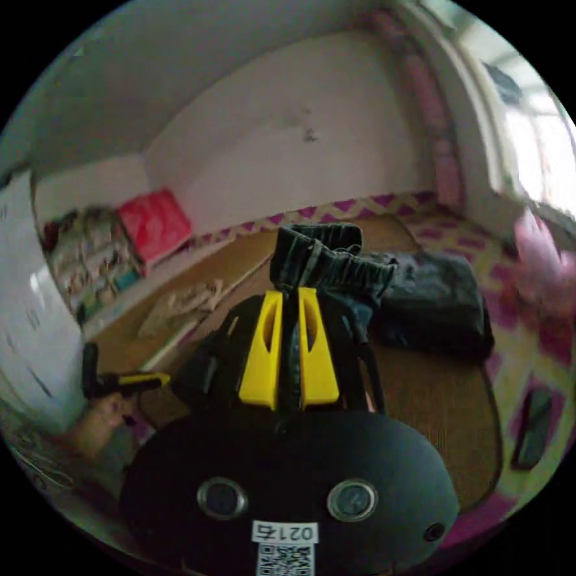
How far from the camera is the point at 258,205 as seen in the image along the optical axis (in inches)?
113.43

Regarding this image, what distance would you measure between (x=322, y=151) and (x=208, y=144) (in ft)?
6.830

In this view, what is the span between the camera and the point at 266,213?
2.898 m

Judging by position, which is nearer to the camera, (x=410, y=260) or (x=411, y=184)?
(x=410, y=260)

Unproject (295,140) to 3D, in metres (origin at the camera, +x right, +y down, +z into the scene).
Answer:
(0.105, -2.121, 2.131)

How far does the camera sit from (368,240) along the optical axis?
1.456 m

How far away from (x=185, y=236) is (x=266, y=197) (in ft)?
6.964

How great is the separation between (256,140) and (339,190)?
1.528 m

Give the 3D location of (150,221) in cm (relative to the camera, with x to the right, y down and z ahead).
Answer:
(-285.8, -137.3, 301.8)

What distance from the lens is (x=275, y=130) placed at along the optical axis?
211.5cm

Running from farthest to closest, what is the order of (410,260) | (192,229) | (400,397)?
(192,229) > (410,260) > (400,397)

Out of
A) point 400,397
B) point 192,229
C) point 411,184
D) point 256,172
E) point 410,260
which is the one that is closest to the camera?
point 400,397

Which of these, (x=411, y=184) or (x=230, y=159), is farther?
(x=230, y=159)

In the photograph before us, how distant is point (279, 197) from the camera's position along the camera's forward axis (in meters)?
2.681

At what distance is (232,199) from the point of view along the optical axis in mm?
2987

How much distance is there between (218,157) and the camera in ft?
8.570

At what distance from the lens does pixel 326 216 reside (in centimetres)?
255.2

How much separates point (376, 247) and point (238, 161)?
2.669 metres

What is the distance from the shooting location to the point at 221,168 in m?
2.719

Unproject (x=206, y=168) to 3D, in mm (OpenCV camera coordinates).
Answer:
(-1540, -2234, 2802)

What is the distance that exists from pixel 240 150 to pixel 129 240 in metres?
2.756

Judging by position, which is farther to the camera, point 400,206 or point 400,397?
point 400,206

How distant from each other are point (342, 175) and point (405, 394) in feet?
8.616
